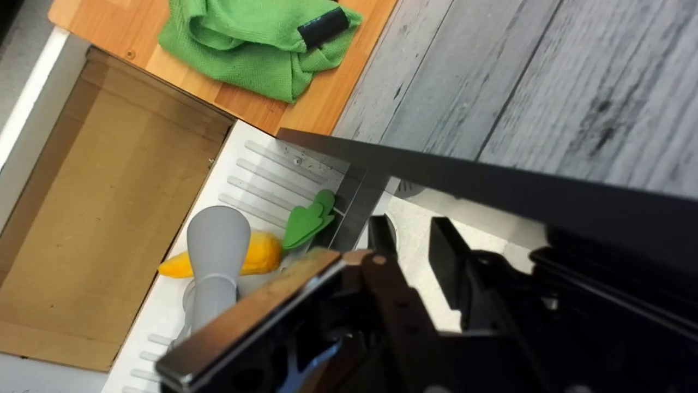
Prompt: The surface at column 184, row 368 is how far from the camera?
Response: Around 8.0 cm.

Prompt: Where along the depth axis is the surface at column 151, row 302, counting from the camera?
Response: Around 36.6 cm.

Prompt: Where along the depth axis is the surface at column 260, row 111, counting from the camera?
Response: Around 36.5 cm.

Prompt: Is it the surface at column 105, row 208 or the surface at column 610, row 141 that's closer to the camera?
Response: The surface at column 610, row 141.

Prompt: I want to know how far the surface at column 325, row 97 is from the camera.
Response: Around 37.8 cm.

